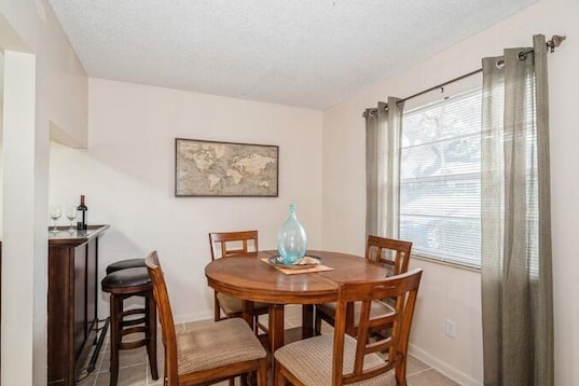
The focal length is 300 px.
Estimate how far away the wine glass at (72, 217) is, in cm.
257.0
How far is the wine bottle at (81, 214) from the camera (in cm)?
266.8
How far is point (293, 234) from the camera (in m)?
1.953
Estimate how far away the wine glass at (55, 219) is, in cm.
231.8
